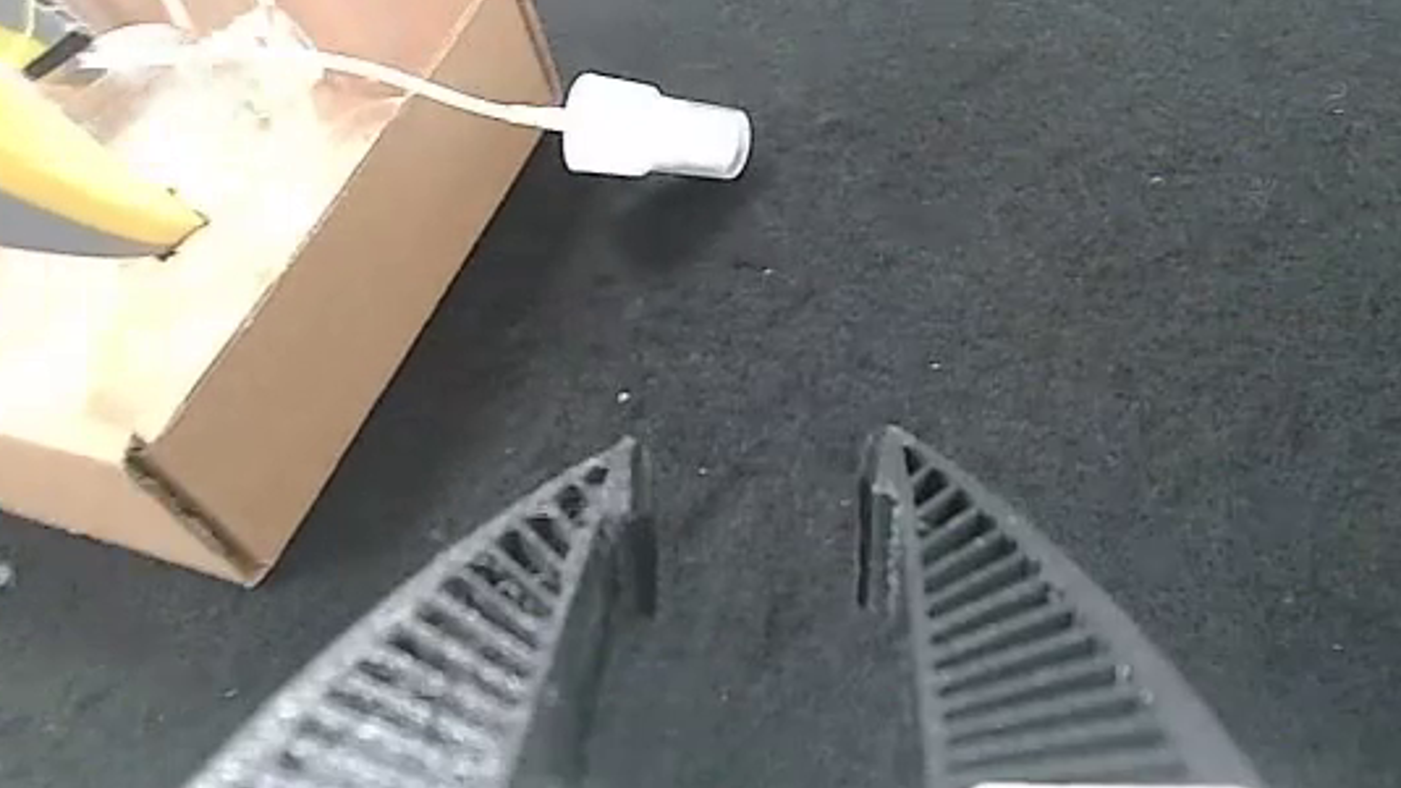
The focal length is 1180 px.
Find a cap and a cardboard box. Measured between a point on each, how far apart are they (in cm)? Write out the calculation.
Cap: pixel (627, 129), depth ≈ 27.3 cm
Cardboard box: pixel (213, 464), depth ≈ 22.4 cm
Offset across the image ≈ 10.1 cm
Depth offset = 27.3 - 22.4 = 4.9 cm
Distance = sqrt(offset across the image^2 + depth offset^2) = sqrt(10.1^2 + 4.9^2) = 11.2 cm
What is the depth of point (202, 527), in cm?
22.8
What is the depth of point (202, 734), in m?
0.23
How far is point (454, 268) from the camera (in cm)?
28.7
